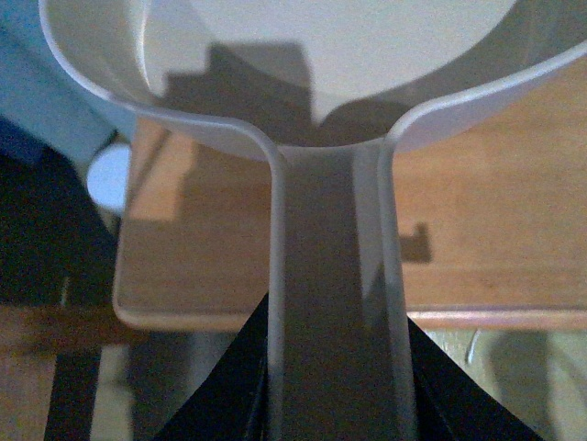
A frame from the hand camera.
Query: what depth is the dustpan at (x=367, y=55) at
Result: approximately 6.6 in
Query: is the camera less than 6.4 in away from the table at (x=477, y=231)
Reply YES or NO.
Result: NO
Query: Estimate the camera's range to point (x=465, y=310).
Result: approximately 7.8 in
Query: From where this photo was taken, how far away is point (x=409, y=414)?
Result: approximately 2.6 in
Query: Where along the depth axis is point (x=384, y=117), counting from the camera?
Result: approximately 6.4 in
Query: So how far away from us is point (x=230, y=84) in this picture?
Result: approximately 6.9 in
